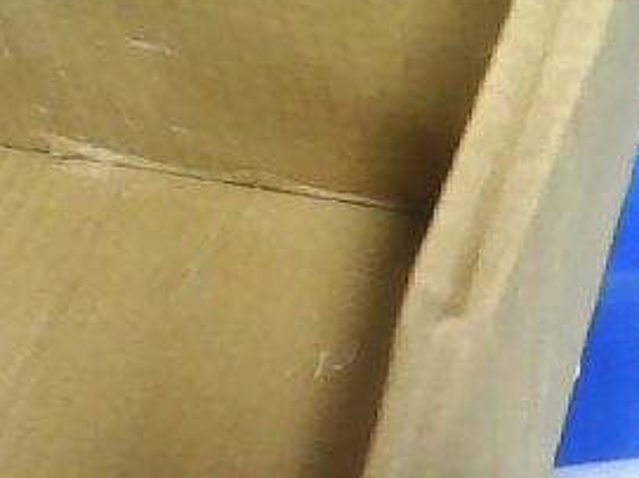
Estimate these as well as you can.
Operator: Estimate how far from the lens the point at (142, 104) is.
Robot: 0.339 meters.
Operator: At what distance from the camera does the point at (253, 184) appear?
Robot: 0.364 meters.
Operator: Compute the depth of the point at (130, 337) in camera coordinates.
Robot: 0.341 meters.
Operator: Please report the distance between the lens and the point at (312, 387).
Robot: 0.324 meters.
Operator: What's the distance to the point at (154, 453) from the camera position?
Robot: 0.317 meters.
Operator: For this image, determine the depth of the point at (27, 31).
Robot: 0.345 meters.
Operator: Please report the distance between the lens and the point at (55, 48).
Robot: 0.343 meters.
